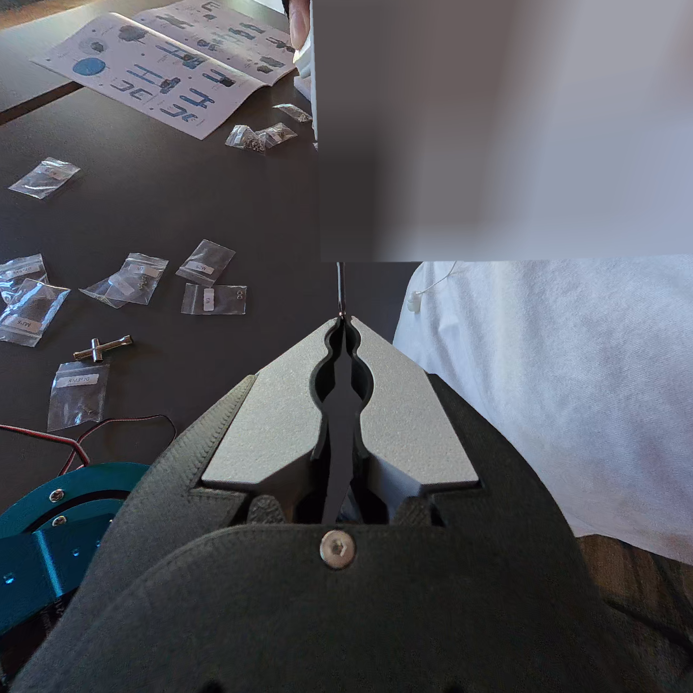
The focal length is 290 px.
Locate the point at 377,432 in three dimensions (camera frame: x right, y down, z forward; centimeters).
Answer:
(0.8, 2.3, 7.6)

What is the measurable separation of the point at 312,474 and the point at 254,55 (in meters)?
0.784

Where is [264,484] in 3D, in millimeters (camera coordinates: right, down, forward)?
(-18, 31, 64)

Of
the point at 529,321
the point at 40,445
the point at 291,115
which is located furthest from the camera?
the point at 291,115

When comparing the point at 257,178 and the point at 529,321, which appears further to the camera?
the point at 257,178

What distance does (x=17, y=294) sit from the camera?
0.280 meters

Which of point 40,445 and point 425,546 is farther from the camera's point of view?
point 40,445

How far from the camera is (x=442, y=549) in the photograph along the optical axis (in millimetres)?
50

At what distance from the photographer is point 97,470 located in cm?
17.6

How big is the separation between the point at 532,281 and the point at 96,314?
1.259 feet

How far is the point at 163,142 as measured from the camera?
0.414m

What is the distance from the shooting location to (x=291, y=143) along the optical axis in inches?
18.43

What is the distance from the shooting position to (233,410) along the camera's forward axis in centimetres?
8.3

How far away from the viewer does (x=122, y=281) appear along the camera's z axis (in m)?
0.310

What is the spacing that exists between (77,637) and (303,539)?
3.5cm

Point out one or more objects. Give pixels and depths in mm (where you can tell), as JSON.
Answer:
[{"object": "dark table", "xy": [187, 195], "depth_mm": 380}, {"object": "open instruction booklet", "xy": [161, 67], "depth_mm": 475}, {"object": "thin screwdriver shaft", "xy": [340, 287]}, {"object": "metal cross wrench", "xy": [102, 347], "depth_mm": 271}, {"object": "tiny metal screw", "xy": [341, 314]}]

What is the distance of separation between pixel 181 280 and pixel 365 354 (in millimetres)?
302

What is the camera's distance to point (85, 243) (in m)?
0.322
